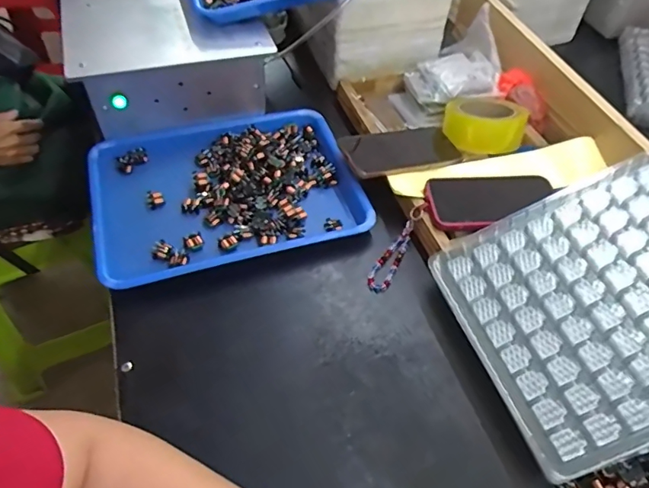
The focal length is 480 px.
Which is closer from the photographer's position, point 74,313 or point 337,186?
point 337,186

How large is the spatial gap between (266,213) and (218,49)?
22.7 cm

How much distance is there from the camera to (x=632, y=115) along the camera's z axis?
772mm

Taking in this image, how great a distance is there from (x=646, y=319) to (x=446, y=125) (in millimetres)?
377

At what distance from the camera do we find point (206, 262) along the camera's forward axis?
1.811ft

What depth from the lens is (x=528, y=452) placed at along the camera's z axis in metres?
0.455

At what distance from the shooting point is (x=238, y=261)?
0.567m

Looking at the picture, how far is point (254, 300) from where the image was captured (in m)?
0.551

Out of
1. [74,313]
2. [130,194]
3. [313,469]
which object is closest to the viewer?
[313,469]

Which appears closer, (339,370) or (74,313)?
(339,370)

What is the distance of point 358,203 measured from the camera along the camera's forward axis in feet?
2.093

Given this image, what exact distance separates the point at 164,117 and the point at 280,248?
267 millimetres

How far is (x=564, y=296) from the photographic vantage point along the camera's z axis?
0.478 metres

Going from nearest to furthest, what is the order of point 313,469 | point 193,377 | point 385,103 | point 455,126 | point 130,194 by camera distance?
1. point 313,469
2. point 193,377
3. point 130,194
4. point 455,126
5. point 385,103

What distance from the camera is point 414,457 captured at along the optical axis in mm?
454

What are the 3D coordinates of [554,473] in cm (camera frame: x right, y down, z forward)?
(19.9, 19.9, 41.4)

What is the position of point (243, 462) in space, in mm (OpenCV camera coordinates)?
(-77, 207, 453)

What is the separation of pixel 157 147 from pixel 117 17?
203 mm

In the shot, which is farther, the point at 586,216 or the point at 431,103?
the point at 431,103

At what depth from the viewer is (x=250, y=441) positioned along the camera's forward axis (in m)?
0.463

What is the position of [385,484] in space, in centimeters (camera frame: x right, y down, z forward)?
(5.6, 22.0, 43.7)

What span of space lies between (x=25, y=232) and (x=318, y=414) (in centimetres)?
67.3

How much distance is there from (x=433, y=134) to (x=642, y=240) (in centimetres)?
33.1
